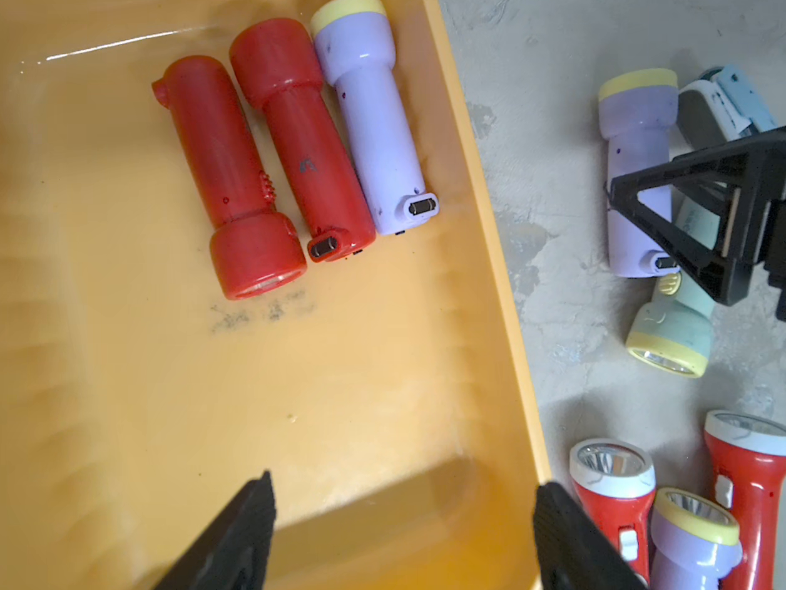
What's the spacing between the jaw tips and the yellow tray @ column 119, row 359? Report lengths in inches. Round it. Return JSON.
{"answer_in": 9}
